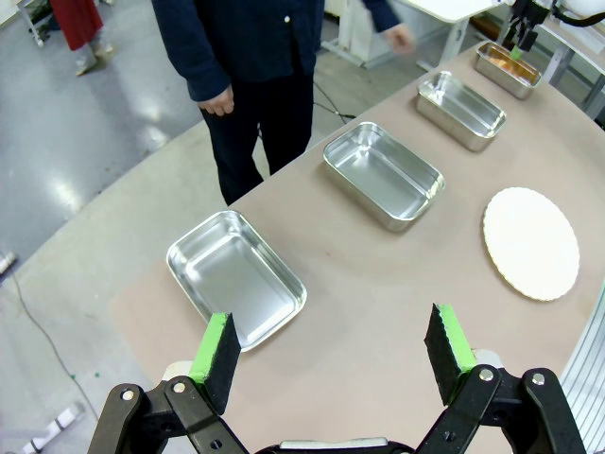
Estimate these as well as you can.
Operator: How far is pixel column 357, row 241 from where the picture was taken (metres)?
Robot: 0.53
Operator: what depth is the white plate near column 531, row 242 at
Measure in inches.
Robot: 20
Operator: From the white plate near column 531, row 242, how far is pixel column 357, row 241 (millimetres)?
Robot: 323
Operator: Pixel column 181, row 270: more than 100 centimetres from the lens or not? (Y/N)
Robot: N
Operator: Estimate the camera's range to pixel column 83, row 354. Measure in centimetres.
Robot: 126
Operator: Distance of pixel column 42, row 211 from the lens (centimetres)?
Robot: 161
